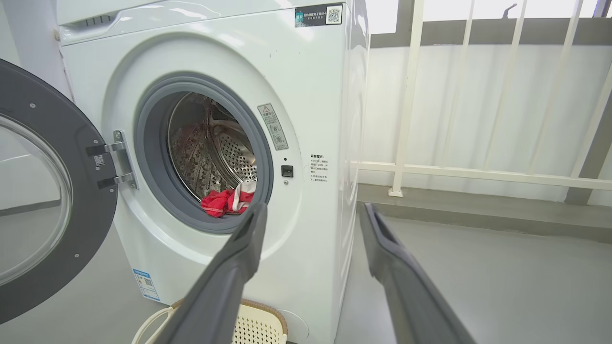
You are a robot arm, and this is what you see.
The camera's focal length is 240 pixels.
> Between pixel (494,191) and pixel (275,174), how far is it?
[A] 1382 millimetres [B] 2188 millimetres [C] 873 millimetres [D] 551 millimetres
A
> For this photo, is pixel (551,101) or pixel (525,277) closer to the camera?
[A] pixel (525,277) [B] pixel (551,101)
A
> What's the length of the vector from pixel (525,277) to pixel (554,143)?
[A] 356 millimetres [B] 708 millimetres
B
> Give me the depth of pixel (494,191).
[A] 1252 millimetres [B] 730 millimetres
A
